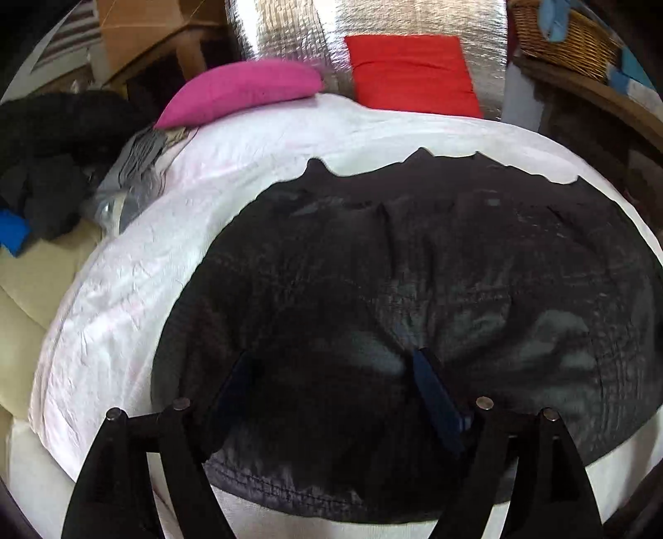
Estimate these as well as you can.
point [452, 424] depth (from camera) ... 6 cm.
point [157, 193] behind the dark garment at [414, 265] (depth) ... 35 cm.
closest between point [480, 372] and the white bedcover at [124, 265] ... Point [480, 372].
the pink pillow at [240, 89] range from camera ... 39 cm.
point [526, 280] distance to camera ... 10 cm.
